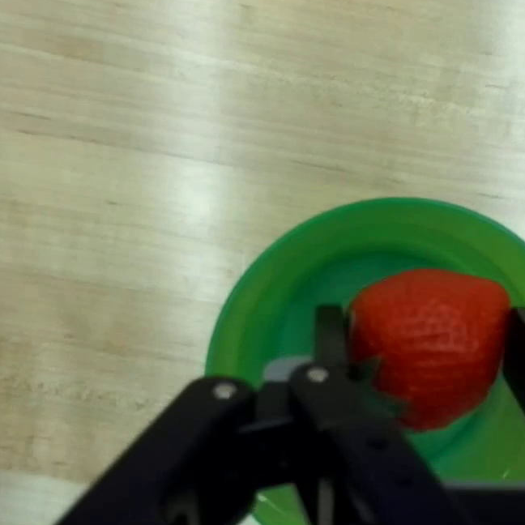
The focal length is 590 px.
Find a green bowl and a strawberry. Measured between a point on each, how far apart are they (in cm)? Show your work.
Green bowl: pixel (375, 238), depth ≈ 19.7 cm
Strawberry: pixel (429, 315), depth ≈ 15.6 cm
Offset in the image plane ≈ 2.6 cm
Depth offset = 19.7 - 15.6 = 4.1 cm
Straight-line distance = √(offset in the image plane² + depth offset²) = √(2.6² + 4.1²) = 4.9 cm
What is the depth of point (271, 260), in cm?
19.6
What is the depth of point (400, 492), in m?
0.083
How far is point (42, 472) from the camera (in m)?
0.234
